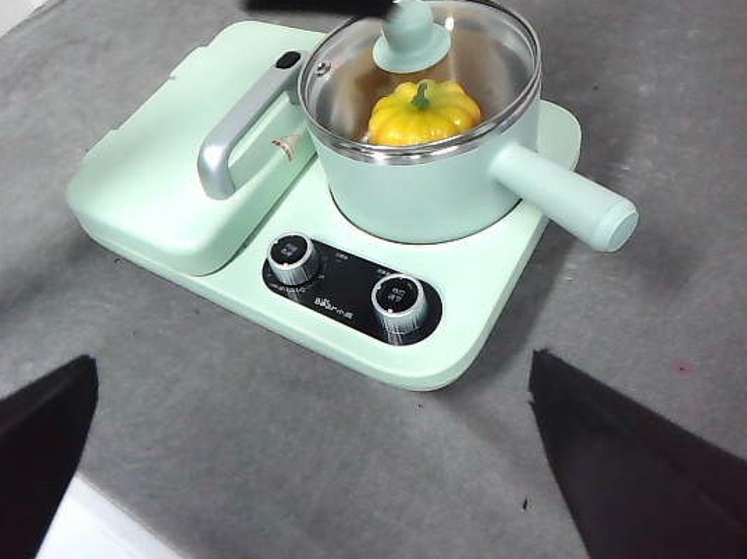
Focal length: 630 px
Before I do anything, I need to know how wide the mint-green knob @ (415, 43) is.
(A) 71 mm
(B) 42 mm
B
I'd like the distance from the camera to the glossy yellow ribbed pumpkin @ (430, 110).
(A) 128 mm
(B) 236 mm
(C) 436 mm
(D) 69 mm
C
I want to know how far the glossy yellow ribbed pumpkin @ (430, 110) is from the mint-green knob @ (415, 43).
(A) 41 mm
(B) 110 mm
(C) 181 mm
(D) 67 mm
D
